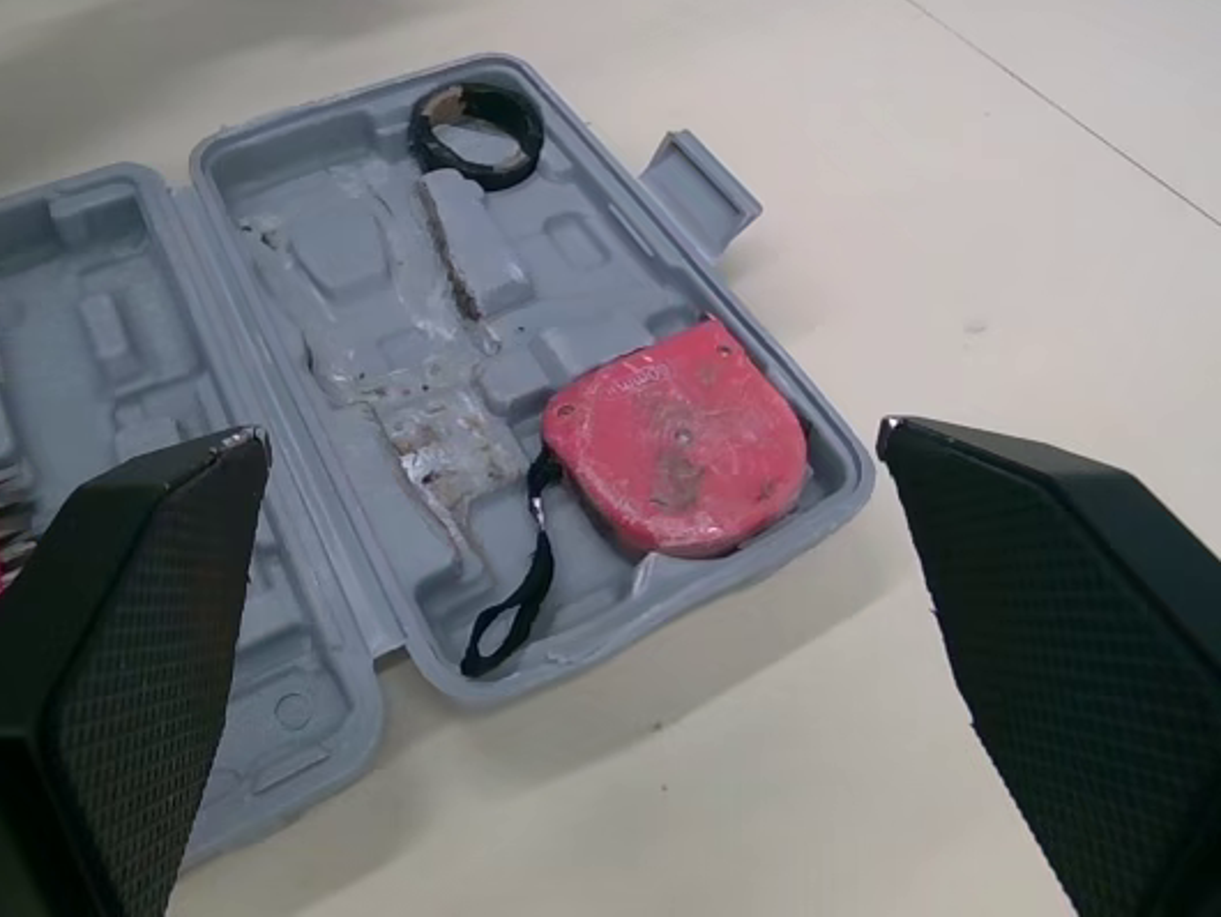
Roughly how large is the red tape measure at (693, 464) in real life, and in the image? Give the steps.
Real span ≈ 5.8 cm
Edge pixels: (622, 357), (746, 543)
Span in pixels = √((746 - 622)² + (543 - 357)²) = 224 px
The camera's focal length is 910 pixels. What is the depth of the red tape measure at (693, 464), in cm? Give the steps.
Depth = focal length · real span / span in pixels = 910 · 5.8 / 224 = 23.6 cm
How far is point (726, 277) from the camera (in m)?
0.29
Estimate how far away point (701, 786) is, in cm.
19.5
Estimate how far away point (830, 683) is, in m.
0.21
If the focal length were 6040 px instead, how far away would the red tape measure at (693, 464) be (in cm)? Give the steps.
Depth = focal length · real span / span in pixels = 6040 · 5.8 / 224 = 156.4 cm
